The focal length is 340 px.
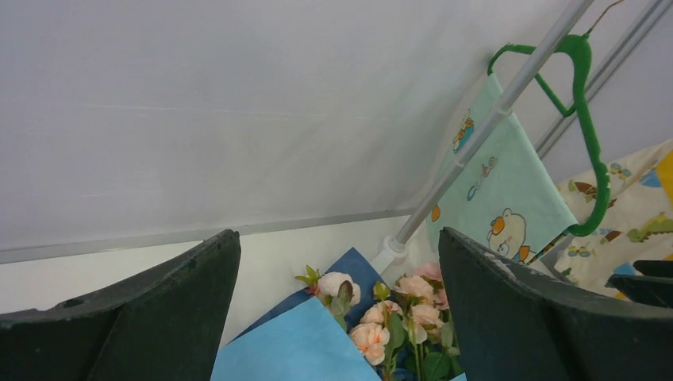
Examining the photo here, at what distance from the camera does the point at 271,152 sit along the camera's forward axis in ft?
1.877

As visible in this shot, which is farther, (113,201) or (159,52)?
(113,201)

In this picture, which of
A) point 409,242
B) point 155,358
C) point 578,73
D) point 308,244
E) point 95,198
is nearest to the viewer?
point 155,358

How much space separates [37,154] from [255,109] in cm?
27.7

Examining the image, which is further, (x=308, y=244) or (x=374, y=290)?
(x=308, y=244)

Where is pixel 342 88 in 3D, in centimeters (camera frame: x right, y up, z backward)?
(0.1, 16.4, -54.6)

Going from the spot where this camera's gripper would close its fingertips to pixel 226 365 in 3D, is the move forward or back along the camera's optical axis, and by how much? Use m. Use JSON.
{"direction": "forward", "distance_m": 0.227}

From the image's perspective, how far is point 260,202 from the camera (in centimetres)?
64.2

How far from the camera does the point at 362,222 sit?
758mm

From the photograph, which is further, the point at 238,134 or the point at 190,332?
the point at 238,134

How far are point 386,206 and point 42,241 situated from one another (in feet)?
2.098

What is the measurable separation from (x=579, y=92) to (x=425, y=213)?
0.313 meters

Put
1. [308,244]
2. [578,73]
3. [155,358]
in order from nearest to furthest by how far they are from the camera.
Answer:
[155,358] → [578,73] → [308,244]

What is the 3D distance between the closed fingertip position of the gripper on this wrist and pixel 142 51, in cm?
38.4

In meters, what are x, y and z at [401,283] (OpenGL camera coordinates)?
(0.102, -0.158, -0.587)

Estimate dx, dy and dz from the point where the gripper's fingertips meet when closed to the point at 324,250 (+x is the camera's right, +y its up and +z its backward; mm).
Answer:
(-31, -96, -521)

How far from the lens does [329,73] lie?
1.697 ft

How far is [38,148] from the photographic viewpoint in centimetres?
42.1

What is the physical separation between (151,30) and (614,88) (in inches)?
35.62

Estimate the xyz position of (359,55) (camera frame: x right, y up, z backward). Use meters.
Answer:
(0.026, 0.205, -0.518)

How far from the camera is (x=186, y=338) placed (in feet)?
0.318

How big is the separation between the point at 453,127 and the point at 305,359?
0.543 m

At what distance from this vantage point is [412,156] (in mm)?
736

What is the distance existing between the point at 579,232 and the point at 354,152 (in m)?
0.398

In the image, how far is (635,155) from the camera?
0.706 meters

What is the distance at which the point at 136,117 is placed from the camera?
0.443 metres

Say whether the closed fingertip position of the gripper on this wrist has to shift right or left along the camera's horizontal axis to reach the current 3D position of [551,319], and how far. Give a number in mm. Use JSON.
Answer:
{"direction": "right", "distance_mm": 44}
